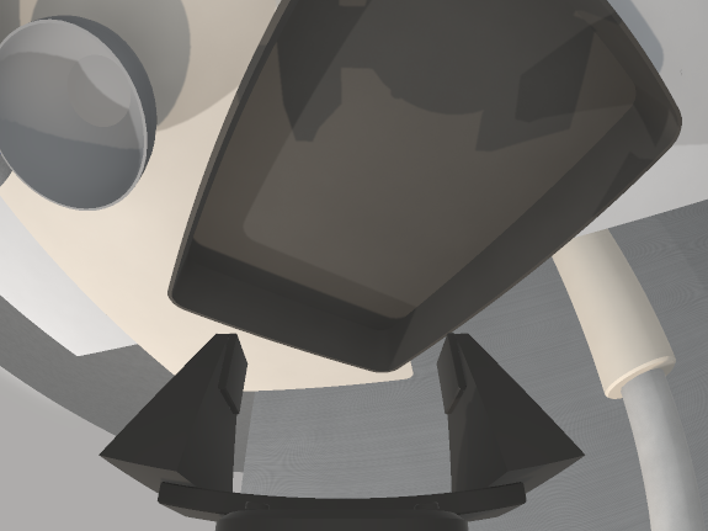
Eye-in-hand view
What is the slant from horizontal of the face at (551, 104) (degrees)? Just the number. 0
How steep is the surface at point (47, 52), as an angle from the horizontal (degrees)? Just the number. 41
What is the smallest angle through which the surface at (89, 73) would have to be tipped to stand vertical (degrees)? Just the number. 90
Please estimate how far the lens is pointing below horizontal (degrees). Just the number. 43
